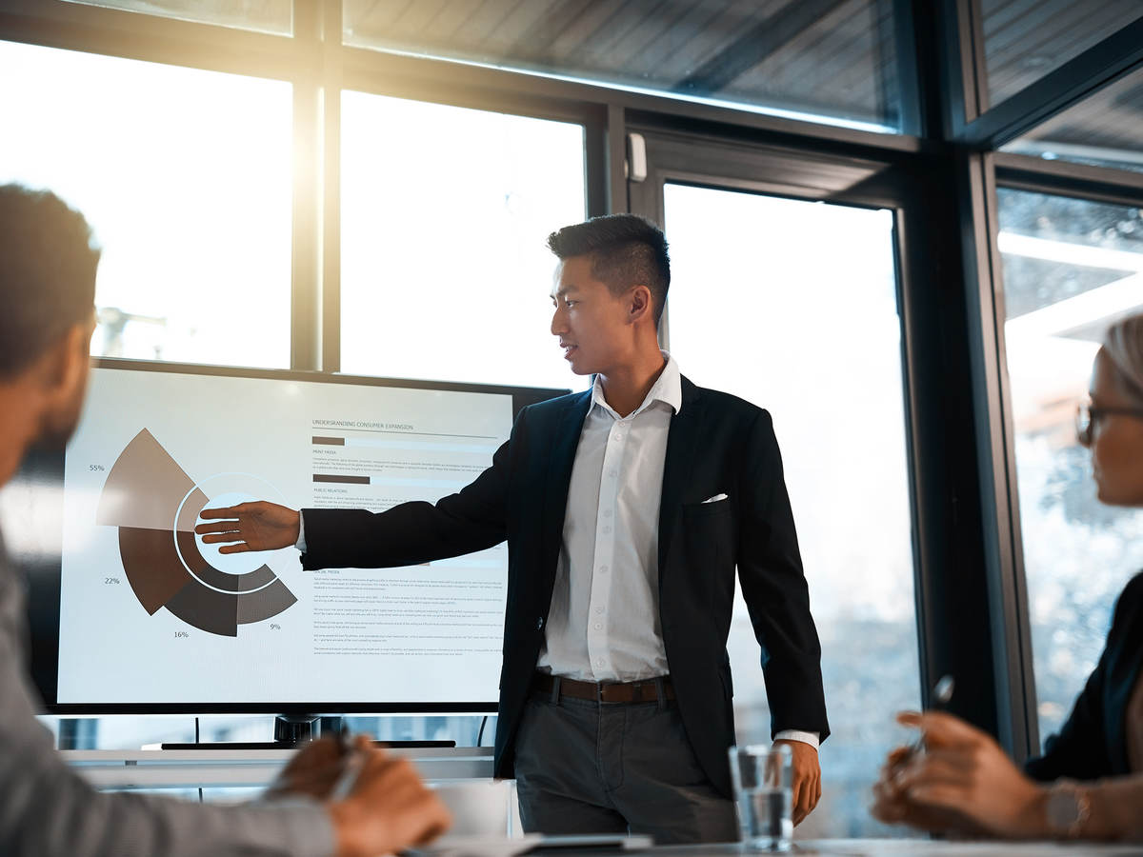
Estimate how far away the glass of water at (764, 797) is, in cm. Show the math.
Edge pixels: (760, 744), (763, 851)
True size ≈ 11.3 cm
Size in the image = √((763 - 760)² + (851 - 744)²) = 107 px
Focal length ≈ 1250 px
Distance = focal length · true size / size in the image = 1250 · 11.3 / 107 = 132.0 cm
